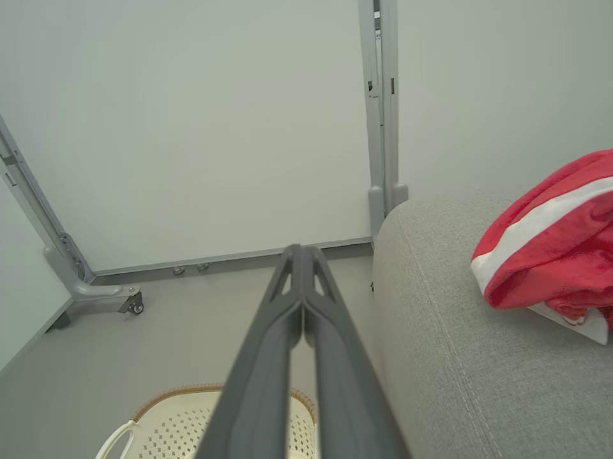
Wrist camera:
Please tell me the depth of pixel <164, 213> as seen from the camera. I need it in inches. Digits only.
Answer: 35.4
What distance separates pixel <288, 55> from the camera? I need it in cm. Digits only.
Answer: 70.6
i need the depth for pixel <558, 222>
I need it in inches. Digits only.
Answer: 9.0
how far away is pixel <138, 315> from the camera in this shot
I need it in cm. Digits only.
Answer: 89.7
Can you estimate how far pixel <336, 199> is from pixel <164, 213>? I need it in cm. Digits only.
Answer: 50.2
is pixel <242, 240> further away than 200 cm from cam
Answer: No
